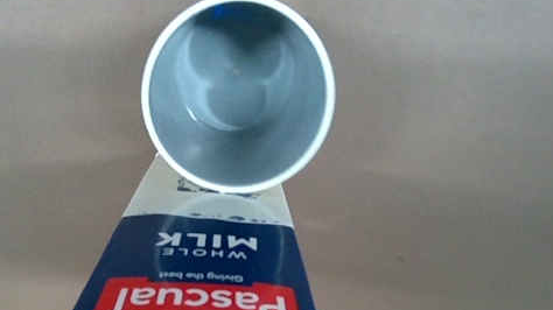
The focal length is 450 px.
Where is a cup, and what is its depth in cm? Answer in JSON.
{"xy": [238, 84], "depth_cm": 28.0}
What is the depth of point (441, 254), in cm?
33.3
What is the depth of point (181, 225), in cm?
16.5
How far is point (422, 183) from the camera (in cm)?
30.9
